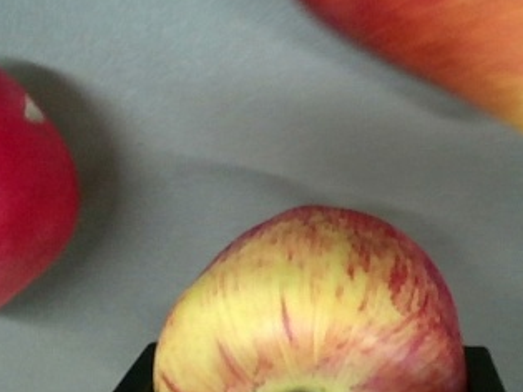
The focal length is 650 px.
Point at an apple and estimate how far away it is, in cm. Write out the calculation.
Position in the image: (309, 372)
Edge pixels: (155, 374), (464, 374)
Size in pixels = 464 - 155 = 309 px
Physical size ≈ 6.2 cm
Distance from the camera = focal length × physical size / size in pixels = 650 × 6.2 / 309 = 13.0 cm
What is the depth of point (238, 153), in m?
0.197
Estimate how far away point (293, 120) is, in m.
0.197
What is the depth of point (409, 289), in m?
0.129
